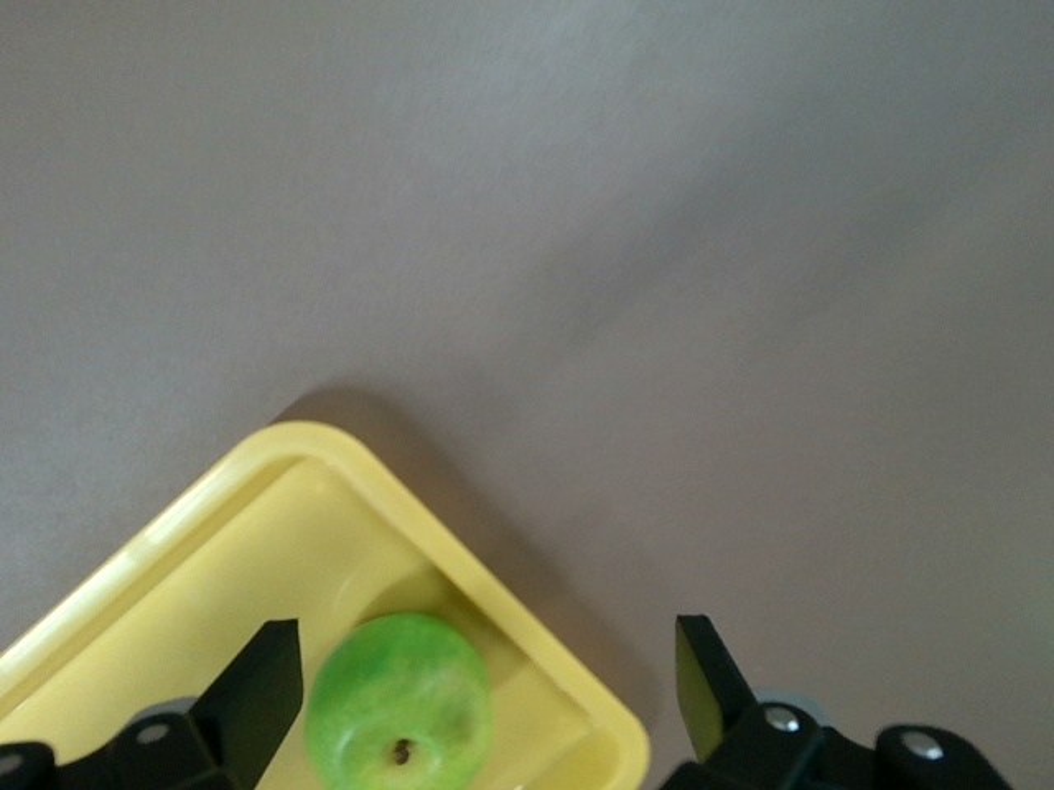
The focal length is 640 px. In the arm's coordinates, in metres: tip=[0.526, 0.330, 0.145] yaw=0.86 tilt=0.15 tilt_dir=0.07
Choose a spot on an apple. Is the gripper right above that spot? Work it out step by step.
Apple: pixel (401, 705)
Going straight down, the gripper lands at: (473, 456)
Gap right in the picture ~ -0.034 m
Gap up in the picture ~ -0.080 m
Picture right, in the arm's axes = (cos(yaw), sin(yaw)) = (cos(0.86), sin(0.86)) = (0.652, 0.758)
Picture up, in the arm's axes = (-sin(yaw), cos(yaw)) = (-0.758, 0.652)
Move = gap right * picture right + gap up * picture up = -0.034 * (0.652, 0.758) + (-0.080) * (-0.758, 0.652) = (0.038, -0.078) m
New position = tip + move = (0.526, 0.330) + (0.038, -0.078) = (0.564, 0.252) m
Distance to move = sqrt(0.038**2 + (-0.078)**2) = 0.087 m
Lined up (within 0.02 m)? 0.087 >= 0.02, so no
